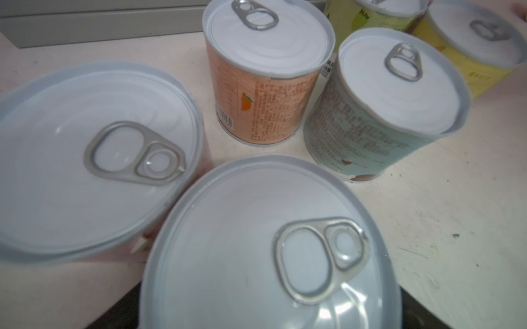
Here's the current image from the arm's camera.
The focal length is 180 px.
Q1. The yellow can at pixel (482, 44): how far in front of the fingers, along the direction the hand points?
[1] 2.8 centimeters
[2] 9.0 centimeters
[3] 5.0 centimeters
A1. 2

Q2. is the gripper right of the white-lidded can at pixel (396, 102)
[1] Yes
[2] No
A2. 2

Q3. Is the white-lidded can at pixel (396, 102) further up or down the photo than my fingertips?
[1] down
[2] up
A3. 2

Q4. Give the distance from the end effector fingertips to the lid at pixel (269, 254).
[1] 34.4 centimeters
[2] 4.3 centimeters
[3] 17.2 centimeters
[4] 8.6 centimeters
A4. 2

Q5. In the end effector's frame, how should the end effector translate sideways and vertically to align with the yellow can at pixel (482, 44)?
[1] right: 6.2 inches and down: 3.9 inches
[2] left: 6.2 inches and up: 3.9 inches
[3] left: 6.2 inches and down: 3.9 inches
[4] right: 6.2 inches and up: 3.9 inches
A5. 4

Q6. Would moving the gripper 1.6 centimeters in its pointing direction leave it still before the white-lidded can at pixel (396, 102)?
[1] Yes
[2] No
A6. 1

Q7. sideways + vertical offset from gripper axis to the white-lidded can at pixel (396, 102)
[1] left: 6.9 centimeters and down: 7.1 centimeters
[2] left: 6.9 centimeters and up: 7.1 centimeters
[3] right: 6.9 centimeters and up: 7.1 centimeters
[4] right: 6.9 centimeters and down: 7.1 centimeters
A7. 3

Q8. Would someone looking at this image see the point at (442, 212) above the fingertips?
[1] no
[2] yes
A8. 2

